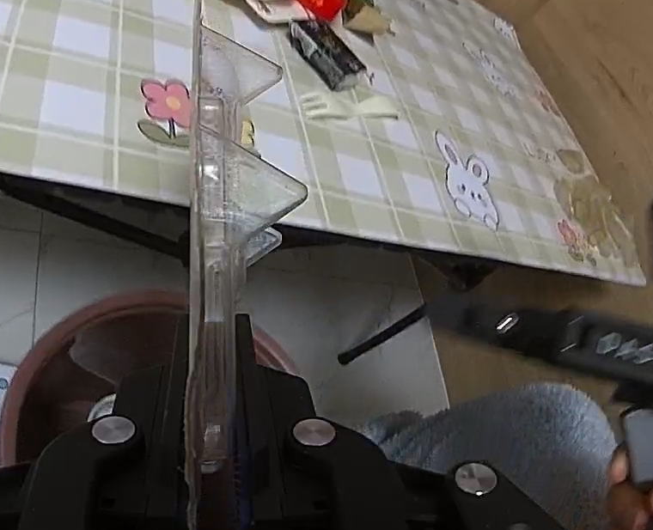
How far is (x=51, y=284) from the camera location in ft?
2.242

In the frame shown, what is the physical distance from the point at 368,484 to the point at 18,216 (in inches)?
30.61

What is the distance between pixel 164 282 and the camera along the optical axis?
802mm

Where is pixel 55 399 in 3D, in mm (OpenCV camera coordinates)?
(-238, 130, 424)

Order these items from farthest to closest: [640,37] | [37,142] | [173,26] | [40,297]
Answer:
[640,37] → [40,297] → [173,26] → [37,142]

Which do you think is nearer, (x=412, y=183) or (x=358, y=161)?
(x=358, y=161)

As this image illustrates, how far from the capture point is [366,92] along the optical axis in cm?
43.4

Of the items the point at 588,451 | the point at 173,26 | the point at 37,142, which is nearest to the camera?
the point at 37,142

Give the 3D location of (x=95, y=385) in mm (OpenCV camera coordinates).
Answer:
(-217, 123, 470)

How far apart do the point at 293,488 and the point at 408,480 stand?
19 mm

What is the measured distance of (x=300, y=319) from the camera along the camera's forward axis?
3.045 feet

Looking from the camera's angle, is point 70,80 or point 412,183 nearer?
point 70,80

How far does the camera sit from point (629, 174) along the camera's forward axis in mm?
798

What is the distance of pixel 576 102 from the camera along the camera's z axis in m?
0.882

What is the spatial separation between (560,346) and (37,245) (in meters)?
0.722

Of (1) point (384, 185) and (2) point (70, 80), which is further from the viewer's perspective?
(1) point (384, 185)

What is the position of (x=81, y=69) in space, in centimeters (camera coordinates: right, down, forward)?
(-13.7, -11.0, 26.1)

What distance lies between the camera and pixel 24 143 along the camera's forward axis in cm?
22.0

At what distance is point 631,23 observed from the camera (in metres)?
0.779

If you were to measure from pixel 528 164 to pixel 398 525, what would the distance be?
595 millimetres

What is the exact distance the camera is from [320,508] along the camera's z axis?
75 millimetres

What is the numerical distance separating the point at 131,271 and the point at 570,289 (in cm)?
74.9

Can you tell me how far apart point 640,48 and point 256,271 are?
80.7 centimetres
